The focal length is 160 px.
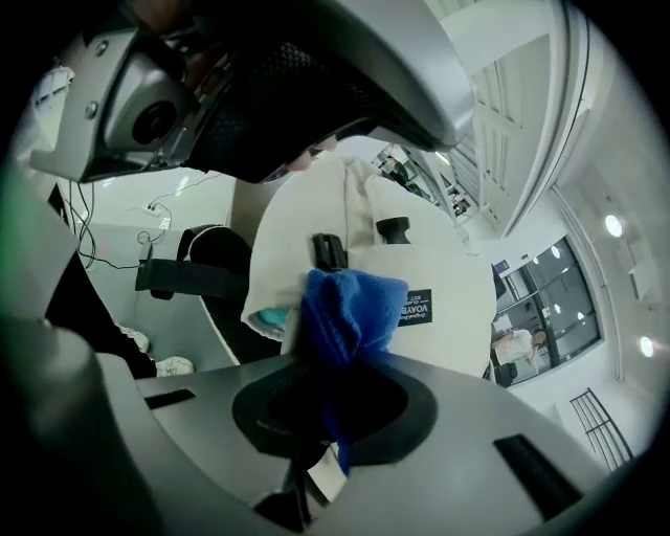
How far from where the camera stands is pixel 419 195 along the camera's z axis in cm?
137.1

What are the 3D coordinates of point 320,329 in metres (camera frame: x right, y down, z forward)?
(-0.011, 0.035, 0.086)

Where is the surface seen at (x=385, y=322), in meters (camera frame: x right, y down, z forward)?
(0.030, 0.036, 0.098)

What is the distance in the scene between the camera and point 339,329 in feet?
0.289

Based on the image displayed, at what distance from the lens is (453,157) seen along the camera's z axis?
4.455ft

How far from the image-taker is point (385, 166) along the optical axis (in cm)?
90.7

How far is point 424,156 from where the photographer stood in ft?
2.665

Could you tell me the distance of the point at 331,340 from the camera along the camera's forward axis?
8.5 centimetres

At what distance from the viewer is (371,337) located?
95 millimetres

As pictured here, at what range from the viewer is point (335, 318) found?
89 millimetres

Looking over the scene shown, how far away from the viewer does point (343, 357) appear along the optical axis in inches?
3.30
